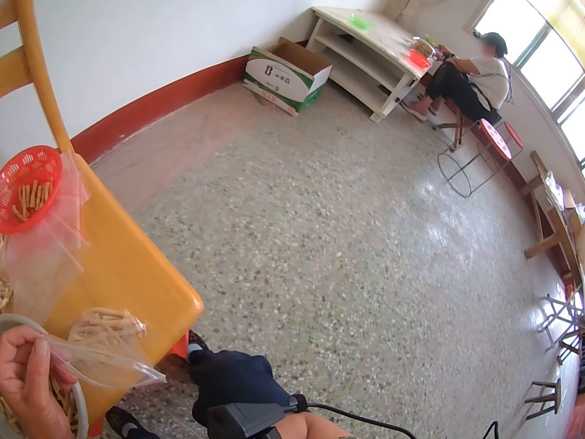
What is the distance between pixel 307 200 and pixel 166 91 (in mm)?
698

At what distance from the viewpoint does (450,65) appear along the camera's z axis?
139.8 centimetres

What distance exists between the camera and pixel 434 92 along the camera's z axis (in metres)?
1.561

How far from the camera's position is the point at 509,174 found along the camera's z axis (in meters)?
2.174

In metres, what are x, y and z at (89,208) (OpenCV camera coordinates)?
(-0.295, -0.017, 0.301)

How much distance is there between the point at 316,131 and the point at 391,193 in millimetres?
455

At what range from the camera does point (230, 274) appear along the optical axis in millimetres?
751

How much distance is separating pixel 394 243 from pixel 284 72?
2.860 ft

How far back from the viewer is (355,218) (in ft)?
3.350

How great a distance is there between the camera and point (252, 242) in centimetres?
82.4

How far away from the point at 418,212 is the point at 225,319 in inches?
39.05

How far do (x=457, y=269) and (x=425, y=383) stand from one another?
0.595m

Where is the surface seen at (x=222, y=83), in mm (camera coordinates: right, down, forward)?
(-316, -636, 1076)

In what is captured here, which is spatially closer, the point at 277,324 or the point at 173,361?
the point at 173,361

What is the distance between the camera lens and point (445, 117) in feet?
6.096

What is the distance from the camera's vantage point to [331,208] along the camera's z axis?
3.245ft

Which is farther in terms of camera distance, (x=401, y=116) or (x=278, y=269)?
(x=401, y=116)

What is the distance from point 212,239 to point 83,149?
58.6 centimetres

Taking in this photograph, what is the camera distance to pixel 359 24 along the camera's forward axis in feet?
3.741

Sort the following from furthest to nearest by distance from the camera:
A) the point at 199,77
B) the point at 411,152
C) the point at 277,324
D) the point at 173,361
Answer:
the point at 411,152 → the point at 199,77 → the point at 277,324 → the point at 173,361

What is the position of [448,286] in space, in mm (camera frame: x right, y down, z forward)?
(736, 307, 1048)

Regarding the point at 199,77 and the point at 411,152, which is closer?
the point at 199,77

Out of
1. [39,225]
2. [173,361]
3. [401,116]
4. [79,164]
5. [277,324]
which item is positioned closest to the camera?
[39,225]
